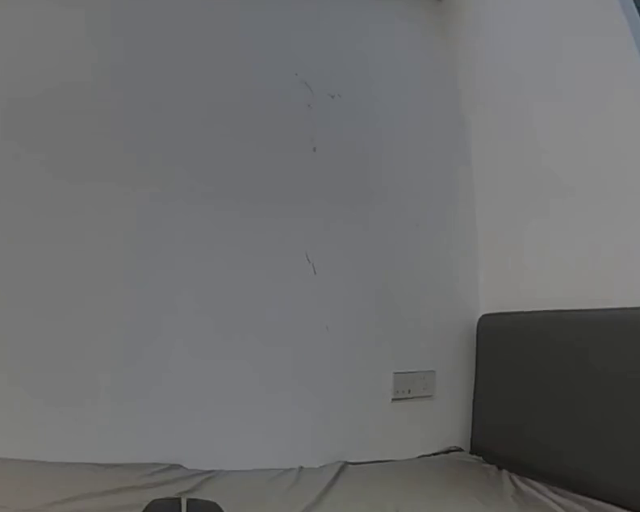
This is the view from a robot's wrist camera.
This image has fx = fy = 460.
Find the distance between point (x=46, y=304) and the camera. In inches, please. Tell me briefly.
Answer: The distance from the camera to point (x=46, y=304) is 46.2 in.
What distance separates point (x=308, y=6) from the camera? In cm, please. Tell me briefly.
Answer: The distance from the camera to point (x=308, y=6) is 165.6 cm.
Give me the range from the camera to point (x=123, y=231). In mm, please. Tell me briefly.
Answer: Point (x=123, y=231) is at a depth of 1289 mm.
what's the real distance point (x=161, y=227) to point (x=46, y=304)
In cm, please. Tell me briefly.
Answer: The distance separating point (x=161, y=227) and point (x=46, y=304) is roughly 42.2 cm.
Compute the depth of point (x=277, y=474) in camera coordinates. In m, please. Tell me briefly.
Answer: Measured from the camera, point (x=277, y=474) is 1.277 m away.
